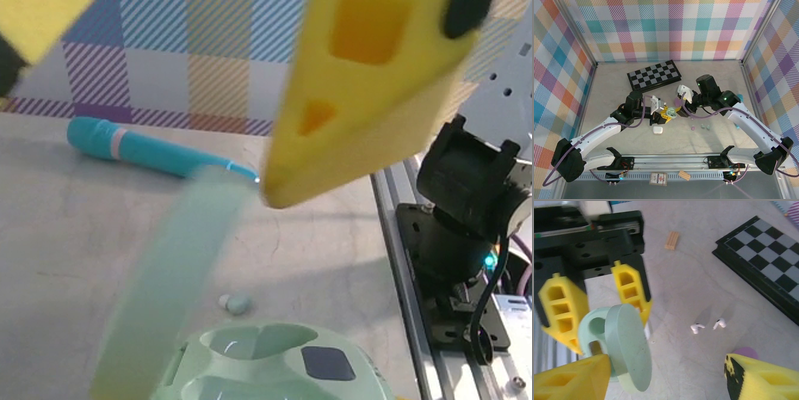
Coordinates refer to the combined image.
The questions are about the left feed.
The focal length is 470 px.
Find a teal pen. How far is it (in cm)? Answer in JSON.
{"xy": [135, 147], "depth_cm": 54.2}
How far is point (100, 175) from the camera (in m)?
0.544
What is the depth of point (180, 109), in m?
0.708
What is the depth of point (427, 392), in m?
0.364
